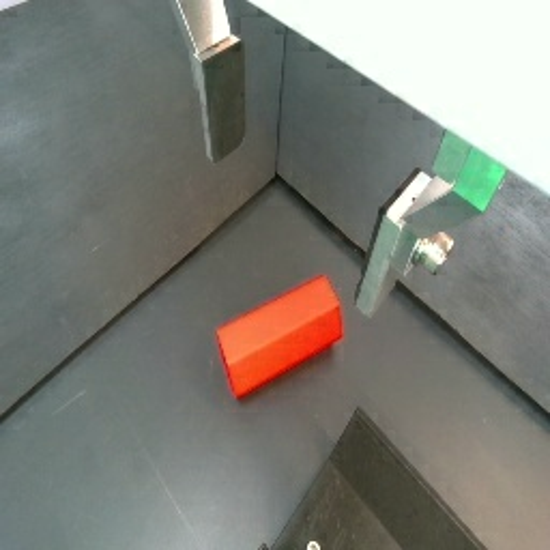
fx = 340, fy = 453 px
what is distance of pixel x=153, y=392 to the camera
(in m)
around 0.294 m
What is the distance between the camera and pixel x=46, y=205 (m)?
around 0.287 m
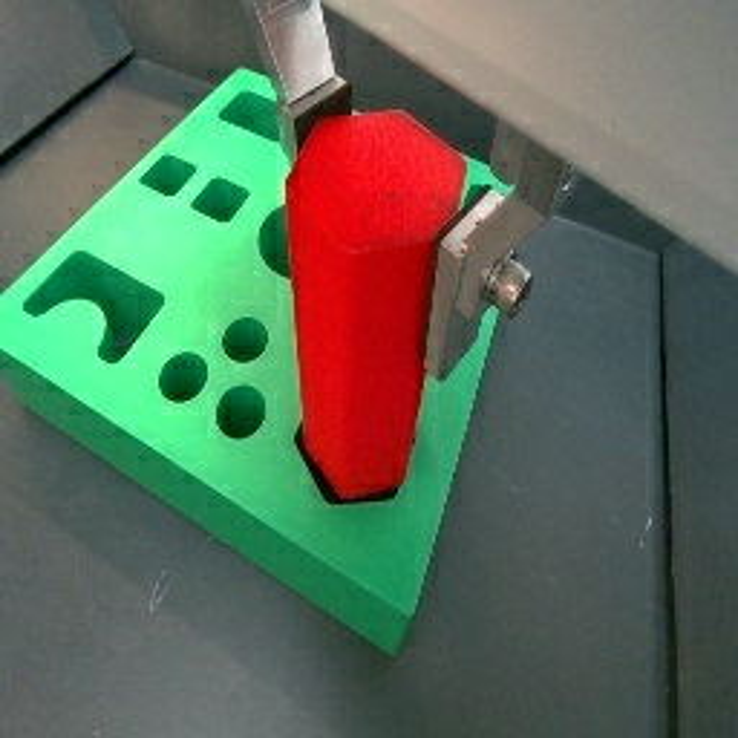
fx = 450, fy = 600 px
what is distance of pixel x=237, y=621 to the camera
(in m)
around 0.206 m
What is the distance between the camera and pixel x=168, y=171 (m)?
around 0.290 m
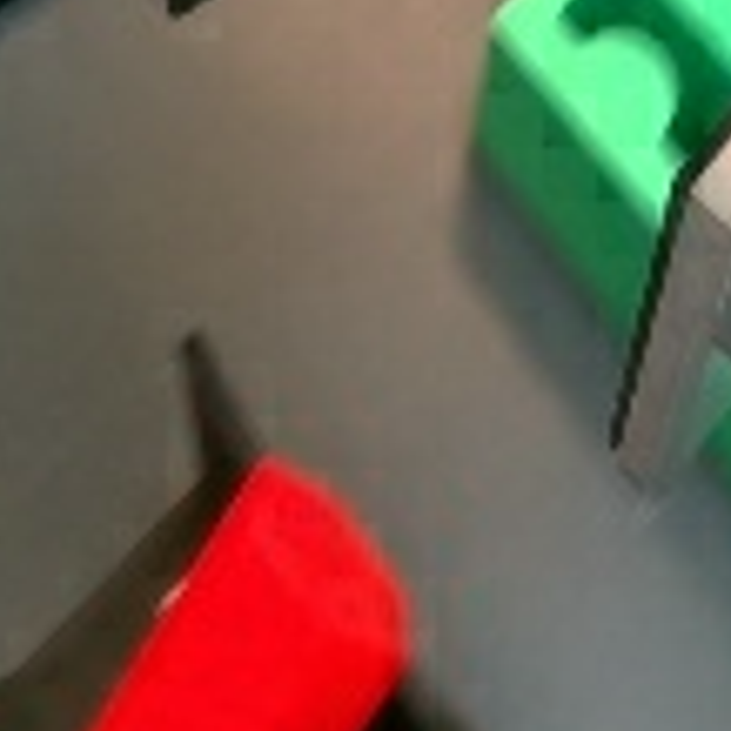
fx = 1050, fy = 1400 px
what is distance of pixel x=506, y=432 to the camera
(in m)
around 0.351 m
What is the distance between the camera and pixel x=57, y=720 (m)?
around 0.302 m
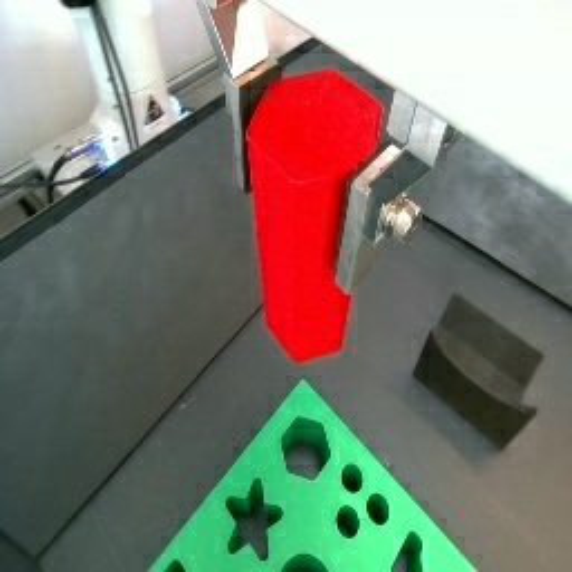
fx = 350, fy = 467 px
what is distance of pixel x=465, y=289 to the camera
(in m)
around 0.537 m
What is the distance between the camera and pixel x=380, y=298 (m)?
around 0.529 m
